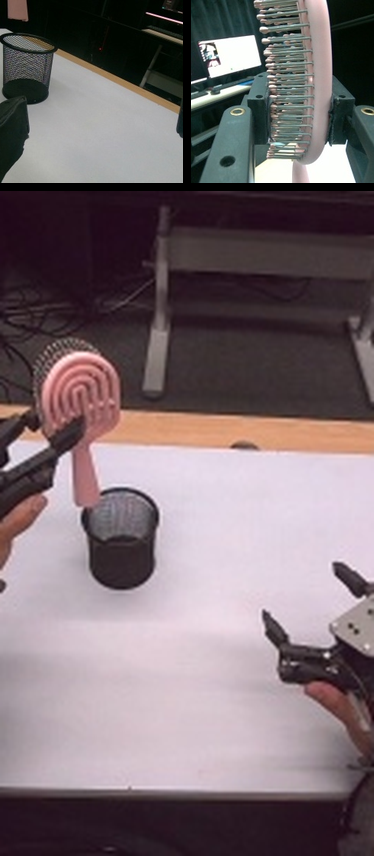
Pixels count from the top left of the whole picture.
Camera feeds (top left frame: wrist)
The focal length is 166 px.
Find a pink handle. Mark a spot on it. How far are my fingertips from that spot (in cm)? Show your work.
Where the fingertips would meet: at (102, 101), depth ≈ 11.2 cm
Pink handle: at (17, 9), depth ≈ 25.6 cm
Ahead = object depth − fingertip depth = 25.6 − 11.2 = 14.4 cm
Right of the fingertips ≈ -11.9 cm
Down from the fingertips ≈ -13.4 cm
Straight-line distance = √(ahead² + right² + down²) = √(14.4² + (-11.9)² + (-13.4)²) = 23.0 cm
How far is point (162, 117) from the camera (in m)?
0.365
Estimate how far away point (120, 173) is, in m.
0.217
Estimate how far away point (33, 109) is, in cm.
28.2
